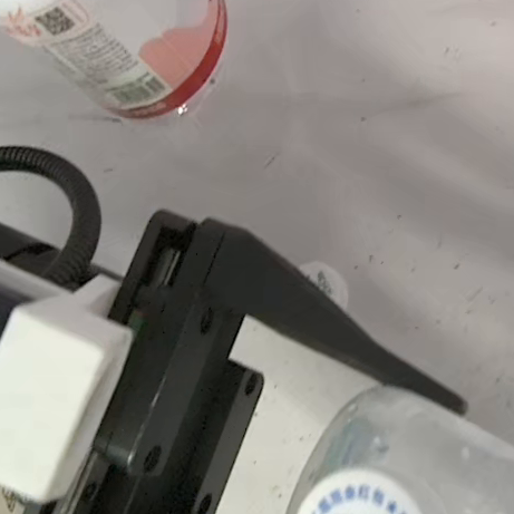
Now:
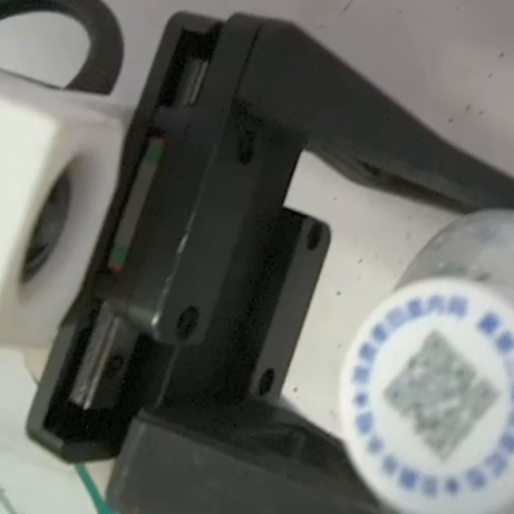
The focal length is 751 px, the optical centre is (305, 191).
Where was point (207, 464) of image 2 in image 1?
out of view
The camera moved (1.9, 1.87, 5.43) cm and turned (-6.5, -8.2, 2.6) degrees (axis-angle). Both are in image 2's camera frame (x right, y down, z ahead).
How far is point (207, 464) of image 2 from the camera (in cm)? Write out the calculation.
Same point in image 1: out of view, so can't triangulate
Depth by eye ~ 15.7 cm
